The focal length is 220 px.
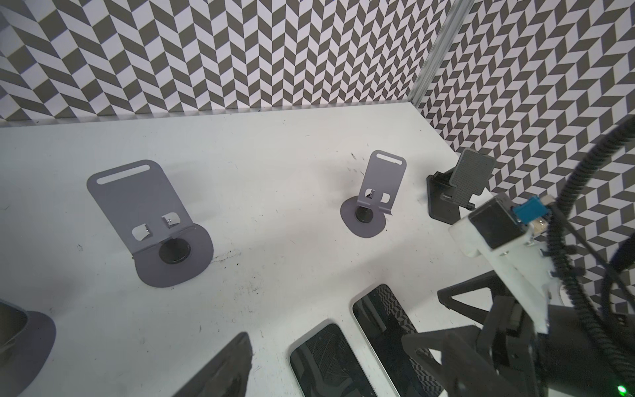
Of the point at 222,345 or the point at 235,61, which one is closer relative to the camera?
the point at 222,345

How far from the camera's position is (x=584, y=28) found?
41.5 cm

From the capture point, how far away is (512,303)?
175 mm

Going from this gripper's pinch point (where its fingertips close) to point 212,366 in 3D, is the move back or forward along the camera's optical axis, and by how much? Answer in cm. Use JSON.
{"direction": "back", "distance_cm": 2.0}

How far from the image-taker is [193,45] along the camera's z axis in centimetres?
37.5

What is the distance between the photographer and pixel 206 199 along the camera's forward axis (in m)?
0.34

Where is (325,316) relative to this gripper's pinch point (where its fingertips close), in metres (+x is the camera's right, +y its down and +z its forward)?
(-0.023, 0.074, 0.207)

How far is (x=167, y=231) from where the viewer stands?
0.24 meters

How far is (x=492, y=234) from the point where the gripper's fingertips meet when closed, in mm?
142

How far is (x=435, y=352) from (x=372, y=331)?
9.4cm

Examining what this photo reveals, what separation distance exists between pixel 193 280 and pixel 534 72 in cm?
74.4

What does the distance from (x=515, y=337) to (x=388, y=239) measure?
25.6cm

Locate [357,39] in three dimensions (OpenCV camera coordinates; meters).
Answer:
(0.033, -0.379, 0.504)

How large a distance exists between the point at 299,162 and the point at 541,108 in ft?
1.77

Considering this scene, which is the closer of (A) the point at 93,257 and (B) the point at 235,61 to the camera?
(A) the point at 93,257

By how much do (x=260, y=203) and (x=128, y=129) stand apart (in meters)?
0.25

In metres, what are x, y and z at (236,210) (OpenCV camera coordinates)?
(-0.166, -0.009, 0.347)

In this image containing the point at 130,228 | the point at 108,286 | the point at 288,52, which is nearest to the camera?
the point at 130,228

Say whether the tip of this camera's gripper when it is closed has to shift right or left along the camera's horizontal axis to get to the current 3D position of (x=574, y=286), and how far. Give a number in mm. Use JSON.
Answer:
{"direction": "right", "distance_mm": 155}

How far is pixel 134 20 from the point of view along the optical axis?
0.32 metres

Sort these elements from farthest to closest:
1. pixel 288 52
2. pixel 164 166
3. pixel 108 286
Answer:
pixel 288 52 > pixel 164 166 > pixel 108 286

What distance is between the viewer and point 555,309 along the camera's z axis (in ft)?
0.53

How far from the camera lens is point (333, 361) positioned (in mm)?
267

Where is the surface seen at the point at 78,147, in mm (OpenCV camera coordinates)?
(-388, -97, 327)

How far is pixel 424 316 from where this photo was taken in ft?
1.12

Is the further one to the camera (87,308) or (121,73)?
(121,73)

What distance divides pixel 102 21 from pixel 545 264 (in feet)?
1.91
